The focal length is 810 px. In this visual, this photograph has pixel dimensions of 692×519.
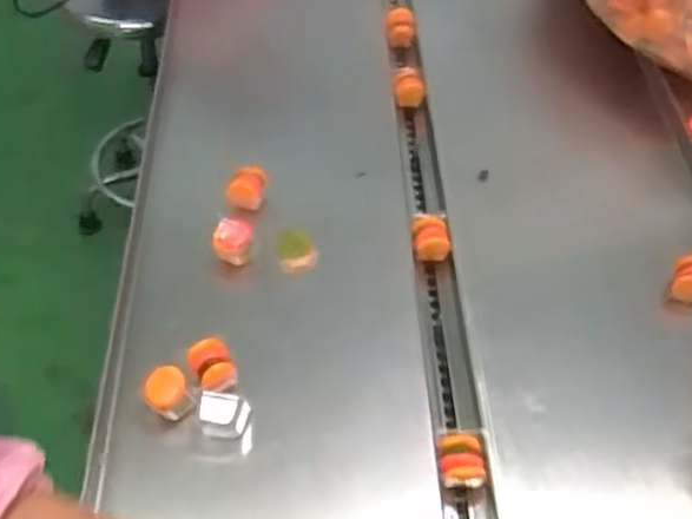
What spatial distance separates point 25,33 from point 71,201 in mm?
470

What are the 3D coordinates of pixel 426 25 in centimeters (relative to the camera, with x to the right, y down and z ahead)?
(11.9, -34.8, 121.7)

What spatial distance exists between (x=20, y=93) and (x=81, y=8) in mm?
733

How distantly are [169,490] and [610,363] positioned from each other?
0.704 metres

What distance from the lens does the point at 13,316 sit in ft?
5.197

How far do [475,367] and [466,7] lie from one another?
0.727 m

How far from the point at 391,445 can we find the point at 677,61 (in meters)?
0.450

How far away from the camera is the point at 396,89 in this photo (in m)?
0.799

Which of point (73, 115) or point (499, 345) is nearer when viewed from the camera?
point (499, 345)

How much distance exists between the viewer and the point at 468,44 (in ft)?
3.879

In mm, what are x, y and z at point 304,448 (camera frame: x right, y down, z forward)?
(-30, 135, 582)

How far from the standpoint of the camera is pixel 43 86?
192.6 cm

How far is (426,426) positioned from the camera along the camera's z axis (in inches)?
22.33

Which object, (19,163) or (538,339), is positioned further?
(19,163)

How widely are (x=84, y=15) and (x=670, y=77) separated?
35.24 inches

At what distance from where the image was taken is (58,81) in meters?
1.935

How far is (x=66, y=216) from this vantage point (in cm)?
175.4

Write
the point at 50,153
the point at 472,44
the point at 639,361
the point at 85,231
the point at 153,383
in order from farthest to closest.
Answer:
the point at 50,153, the point at 85,231, the point at 472,44, the point at 639,361, the point at 153,383

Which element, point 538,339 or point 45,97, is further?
point 45,97

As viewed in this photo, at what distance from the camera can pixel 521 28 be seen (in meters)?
1.117

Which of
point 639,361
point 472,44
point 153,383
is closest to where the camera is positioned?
point 153,383

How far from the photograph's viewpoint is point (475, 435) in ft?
1.854

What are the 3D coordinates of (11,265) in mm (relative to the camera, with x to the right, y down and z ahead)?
(-694, 14, 1662)
